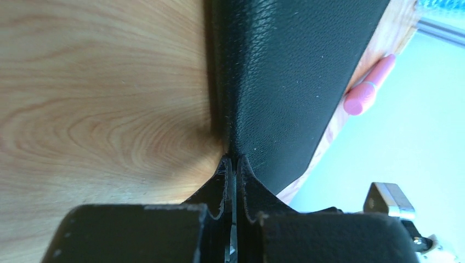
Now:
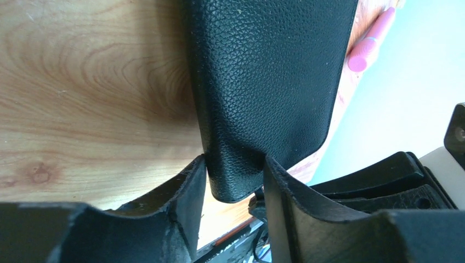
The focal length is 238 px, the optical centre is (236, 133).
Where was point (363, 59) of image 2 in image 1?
[359, 103]
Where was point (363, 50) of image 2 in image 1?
[361, 95]
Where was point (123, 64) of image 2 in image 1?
[69, 124]
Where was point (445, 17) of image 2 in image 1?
[438, 71]
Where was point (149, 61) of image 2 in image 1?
[111, 118]
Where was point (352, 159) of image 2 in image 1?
[331, 193]
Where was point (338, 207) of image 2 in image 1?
on the gripper
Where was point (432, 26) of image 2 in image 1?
[425, 77]
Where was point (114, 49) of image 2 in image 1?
[55, 107]
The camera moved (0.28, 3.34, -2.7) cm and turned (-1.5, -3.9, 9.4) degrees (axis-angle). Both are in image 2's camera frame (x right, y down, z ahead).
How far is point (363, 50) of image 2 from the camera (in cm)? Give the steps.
In image 1: (361, 95)
Lens distortion: small
With the camera's turn undone = (361, 95) rotated by (1.5, 3.9, -9.4) degrees = (374, 65)
Parallax in y = 65 - 50 = 15 px
Pixels from centre = 65 - 133 = -68 px
Depth = (focal length * move down - pixels from centre * move ahead) / parallax = (238 * 3.34 - (-68) * (-2.7)) / 15 = (794.92 - 183.6) / 15 = 611.32 / 15 = 40.8 cm
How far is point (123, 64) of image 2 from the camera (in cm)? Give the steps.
In image 1: (69, 124)
Lens distortion: small
With the camera's turn undone = (69, 124) rotated by (1.5, 3.9, -9.4) degrees = (92, 143)
Parallax in y = 143 - 64 = 79 px
Pixels from centre = 143 - 133 = 10 px
Depth = (focal length * move down - pixels from centre * move ahead) / parallax = (238 * 3.34 - 10 * (-2.7)) / 79 = (794.92 - (-27)) / 79 = 821.92 / 79 = 10.4 cm
